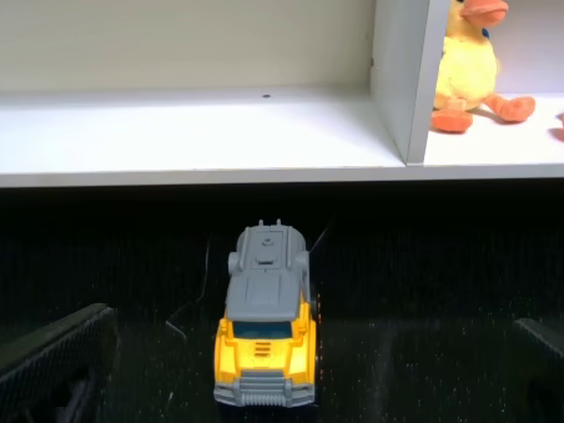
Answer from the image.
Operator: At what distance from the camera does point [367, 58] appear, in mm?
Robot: 424 millimetres
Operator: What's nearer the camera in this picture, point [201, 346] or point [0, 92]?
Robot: point [201, 346]
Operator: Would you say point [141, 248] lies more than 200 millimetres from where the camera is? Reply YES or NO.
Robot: YES
